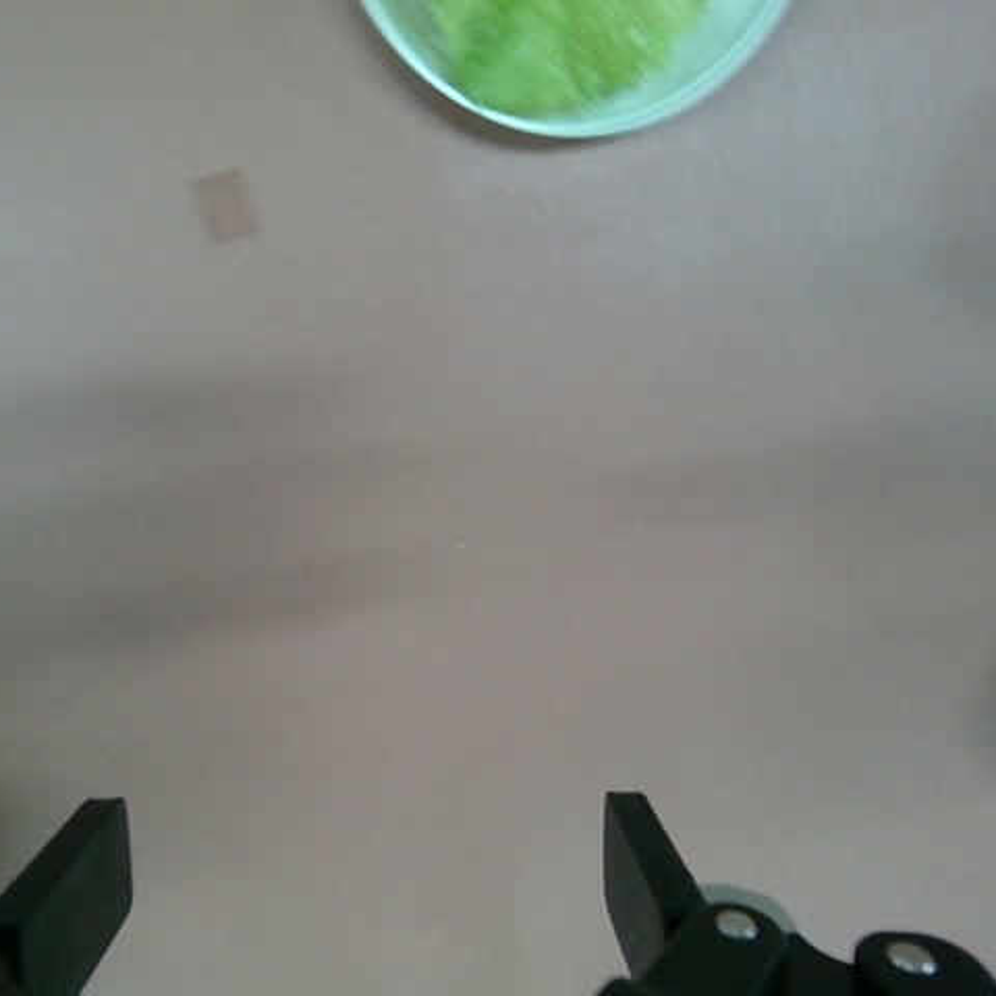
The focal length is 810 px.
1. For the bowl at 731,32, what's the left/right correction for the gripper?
Measured left/right from the fingertips, the bowl at 731,32 sits 141 millimetres right.
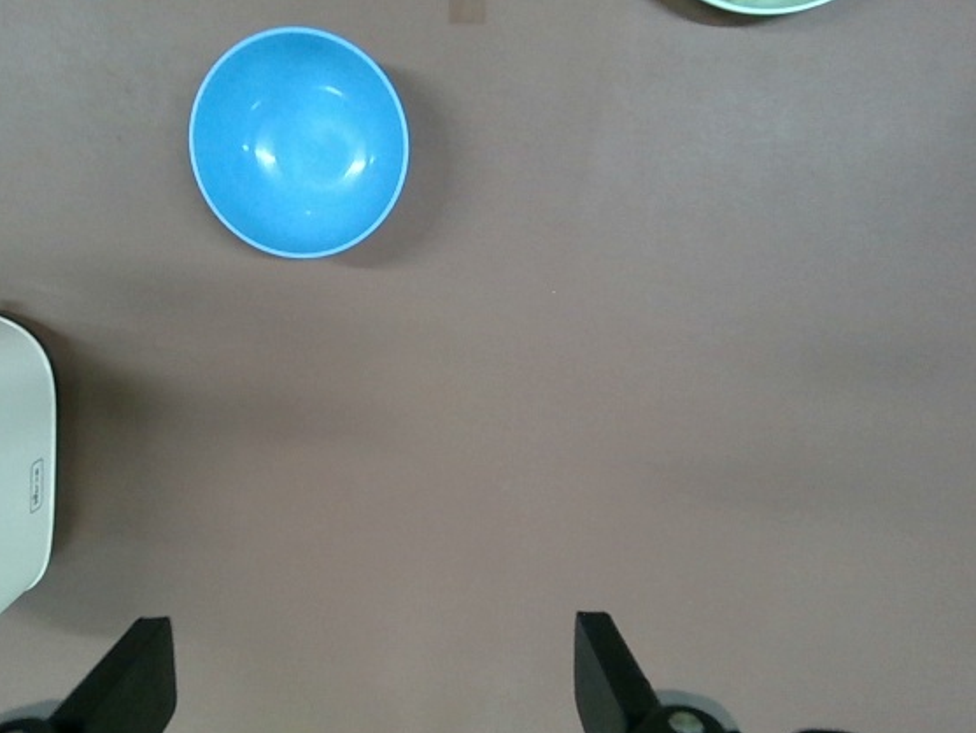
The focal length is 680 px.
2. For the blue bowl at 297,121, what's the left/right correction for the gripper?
Measured left/right from the fingertips, the blue bowl at 297,121 sits 73 millimetres left.
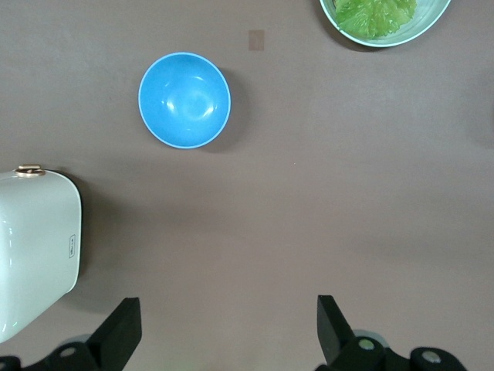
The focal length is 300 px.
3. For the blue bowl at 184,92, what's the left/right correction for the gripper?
Measured left/right from the fingertips, the blue bowl at 184,92 sits 94 millimetres left.
